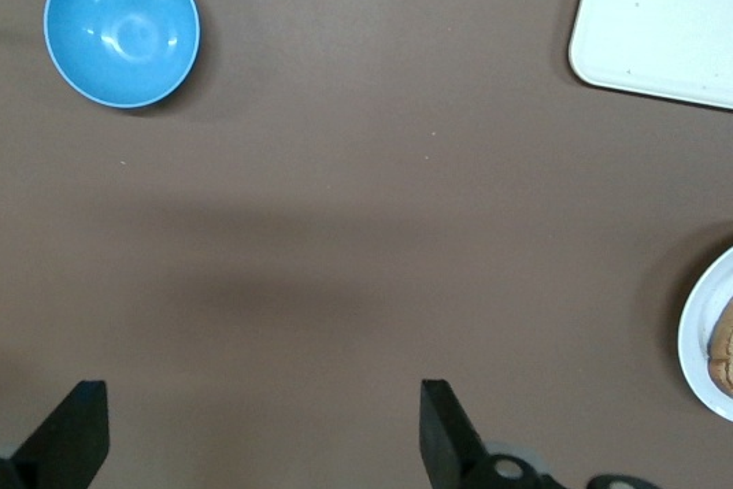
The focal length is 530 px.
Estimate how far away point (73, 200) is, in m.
0.533
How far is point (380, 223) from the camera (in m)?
0.539
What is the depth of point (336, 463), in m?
0.586
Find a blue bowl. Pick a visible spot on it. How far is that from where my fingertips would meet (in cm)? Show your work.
Where the fingertips would meet: pixel (265, 391), depth ~ 16.4 cm
Blue bowl: pixel (122, 23), depth ~ 49.3 cm
Forward = object depth - fingertip depth = 49.3 - 16.4 = 32.9 cm
Right of the fingertips ~ -15.4 cm
Down from the fingertips ~ -21.8 cm
Straight-line distance = sqrt(forward**2 + right**2 + down**2) = sqrt(32.9**2 + (-15.4)**2 + (-21.8)**2) = 42.4 cm
